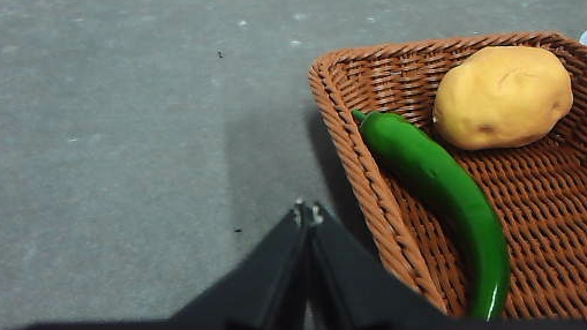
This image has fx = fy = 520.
Suppose the potato seen at (508, 95) is moved to where the green pepper seen at (403, 148) now sits. Which way does it go in the image, right or left? -> left
Is less or more of the wicker basket seen at (579, 196) found on the photo's left half than on its right half? -> less
Of two statements, 'the green pepper seen at (403, 148) is left of the centre' and 'the green pepper seen at (403, 148) is right of the centre', which is true, the first or the second? -> the second
